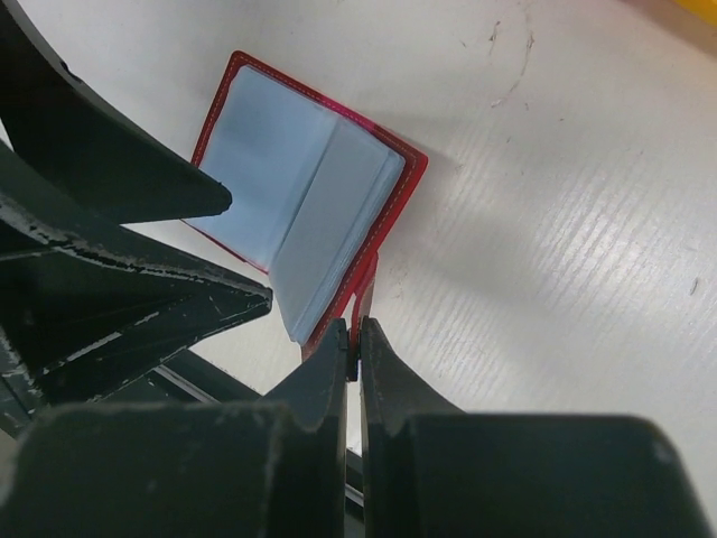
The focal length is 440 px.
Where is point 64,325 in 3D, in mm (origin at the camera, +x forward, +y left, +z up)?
(127, 86, -15)

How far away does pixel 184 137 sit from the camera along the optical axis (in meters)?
0.259

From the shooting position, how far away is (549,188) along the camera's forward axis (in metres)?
0.200

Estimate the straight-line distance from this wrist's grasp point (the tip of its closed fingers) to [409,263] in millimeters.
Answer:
87

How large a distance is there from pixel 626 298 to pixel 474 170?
91mm

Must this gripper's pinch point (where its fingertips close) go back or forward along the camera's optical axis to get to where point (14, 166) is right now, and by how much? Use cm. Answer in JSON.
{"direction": "back", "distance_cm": 5.5}

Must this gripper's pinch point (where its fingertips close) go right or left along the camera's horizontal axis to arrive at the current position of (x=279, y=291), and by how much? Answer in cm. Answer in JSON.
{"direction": "left", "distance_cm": 3.9}

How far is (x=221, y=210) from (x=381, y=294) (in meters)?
0.093

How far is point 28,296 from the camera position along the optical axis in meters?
0.116

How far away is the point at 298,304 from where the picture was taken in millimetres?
197

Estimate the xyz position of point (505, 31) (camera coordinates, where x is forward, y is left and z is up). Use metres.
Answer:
(0.195, -0.066, 0.109)

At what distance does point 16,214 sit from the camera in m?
0.089

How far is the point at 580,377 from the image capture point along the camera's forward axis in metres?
0.211

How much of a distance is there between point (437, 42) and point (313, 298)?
134 millimetres

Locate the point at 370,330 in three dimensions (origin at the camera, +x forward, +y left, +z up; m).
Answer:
(0.127, -0.003, -0.016)

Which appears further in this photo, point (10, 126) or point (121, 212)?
point (121, 212)

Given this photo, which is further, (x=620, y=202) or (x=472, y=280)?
(x=472, y=280)

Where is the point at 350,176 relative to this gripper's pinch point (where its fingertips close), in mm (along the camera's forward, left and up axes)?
(44, 3, 61)

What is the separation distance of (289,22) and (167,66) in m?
0.082

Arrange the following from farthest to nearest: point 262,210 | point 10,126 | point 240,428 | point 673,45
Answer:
point 262,210
point 673,45
point 10,126
point 240,428

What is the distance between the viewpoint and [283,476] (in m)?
0.035

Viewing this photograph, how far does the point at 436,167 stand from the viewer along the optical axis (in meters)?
0.215

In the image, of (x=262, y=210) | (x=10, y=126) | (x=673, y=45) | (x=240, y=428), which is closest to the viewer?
(x=240, y=428)

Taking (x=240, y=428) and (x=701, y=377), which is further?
(x=701, y=377)

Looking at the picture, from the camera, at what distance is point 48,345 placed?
0.123 metres

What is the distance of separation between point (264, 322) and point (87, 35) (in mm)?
209
